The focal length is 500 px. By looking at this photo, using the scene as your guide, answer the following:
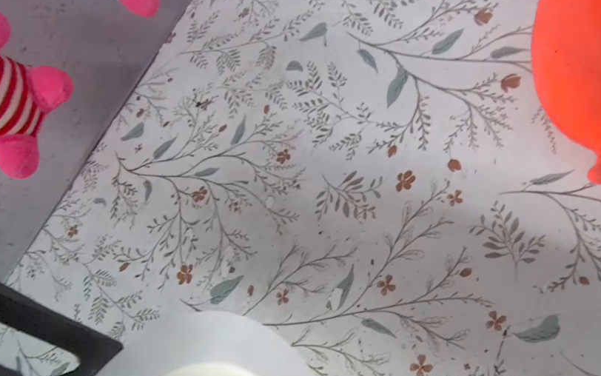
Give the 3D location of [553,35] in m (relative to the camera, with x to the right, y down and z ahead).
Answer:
(0.154, -0.087, 0.292)

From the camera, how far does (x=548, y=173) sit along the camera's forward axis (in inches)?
12.32

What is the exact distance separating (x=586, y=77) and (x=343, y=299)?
20.9 centimetres

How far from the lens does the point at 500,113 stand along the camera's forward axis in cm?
35.8

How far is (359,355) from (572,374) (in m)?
0.139

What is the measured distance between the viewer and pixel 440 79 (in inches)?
16.03

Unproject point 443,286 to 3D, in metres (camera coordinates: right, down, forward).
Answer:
(0.095, 0.060, 0.314)

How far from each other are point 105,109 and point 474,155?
0.490m

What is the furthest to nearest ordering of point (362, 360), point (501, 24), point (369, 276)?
point (501, 24) > point (369, 276) > point (362, 360)

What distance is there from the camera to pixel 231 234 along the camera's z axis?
451 millimetres

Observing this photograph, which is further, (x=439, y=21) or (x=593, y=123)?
(x=439, y=21)

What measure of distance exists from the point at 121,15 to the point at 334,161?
420mm

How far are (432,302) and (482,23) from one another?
0.229m

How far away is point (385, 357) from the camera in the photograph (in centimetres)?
31.2

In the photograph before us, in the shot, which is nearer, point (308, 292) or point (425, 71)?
point (308, 292)

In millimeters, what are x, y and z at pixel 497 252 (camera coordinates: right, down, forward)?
(129, 38, 305)

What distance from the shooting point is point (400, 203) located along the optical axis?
1.204ft

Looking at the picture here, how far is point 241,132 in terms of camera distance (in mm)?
513

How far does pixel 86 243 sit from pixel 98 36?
0.270 m

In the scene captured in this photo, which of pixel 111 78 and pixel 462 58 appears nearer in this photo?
pixel 462 58

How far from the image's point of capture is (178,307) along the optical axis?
444mm

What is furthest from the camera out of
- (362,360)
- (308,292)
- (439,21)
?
(439,21)

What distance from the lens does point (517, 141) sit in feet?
1.111
